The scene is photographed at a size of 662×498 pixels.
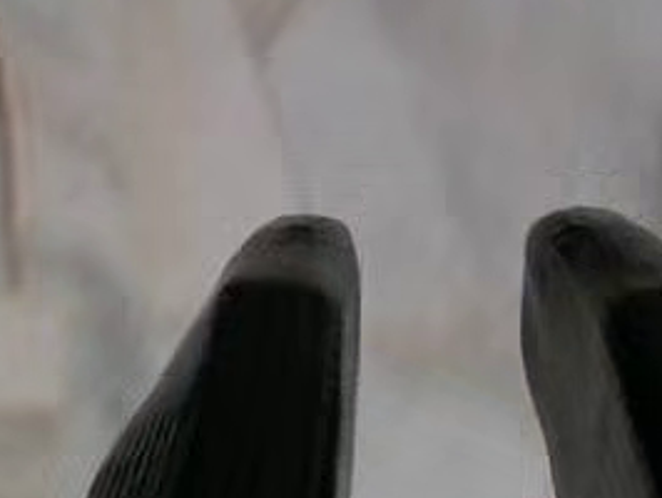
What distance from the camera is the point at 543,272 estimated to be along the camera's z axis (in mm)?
92

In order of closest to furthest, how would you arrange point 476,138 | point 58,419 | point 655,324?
point 655,324 → point 476,138 → point 58,419

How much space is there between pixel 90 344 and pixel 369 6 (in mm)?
302

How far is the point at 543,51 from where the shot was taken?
0.612 metres

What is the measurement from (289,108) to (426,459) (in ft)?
0.796

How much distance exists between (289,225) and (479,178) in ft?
1.787

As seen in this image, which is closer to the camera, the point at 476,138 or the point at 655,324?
the point at 655,324

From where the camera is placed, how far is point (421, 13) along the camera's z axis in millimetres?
630

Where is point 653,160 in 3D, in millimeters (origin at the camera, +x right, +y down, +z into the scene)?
(197, -55, 601)

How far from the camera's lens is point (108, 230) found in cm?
69.8

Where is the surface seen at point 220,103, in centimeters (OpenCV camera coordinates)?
(-7.4, -9.9, 67.0)

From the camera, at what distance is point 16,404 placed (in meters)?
0.733

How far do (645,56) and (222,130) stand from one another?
27.7 cm

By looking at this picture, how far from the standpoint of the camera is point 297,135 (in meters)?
0.656

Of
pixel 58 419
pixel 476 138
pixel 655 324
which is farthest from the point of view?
pixel 58 419

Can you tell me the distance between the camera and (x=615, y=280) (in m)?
0.077

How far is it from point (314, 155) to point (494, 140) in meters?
0.117

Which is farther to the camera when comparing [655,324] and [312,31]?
[312,31]

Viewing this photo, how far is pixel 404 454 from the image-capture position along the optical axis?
0.648m

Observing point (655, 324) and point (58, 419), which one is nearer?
point (655, 324)

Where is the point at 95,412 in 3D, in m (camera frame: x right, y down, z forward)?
(-0.163, 0.111, 0.711)

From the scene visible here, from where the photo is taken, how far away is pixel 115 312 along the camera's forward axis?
27.58 inches

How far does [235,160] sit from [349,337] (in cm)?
59.2
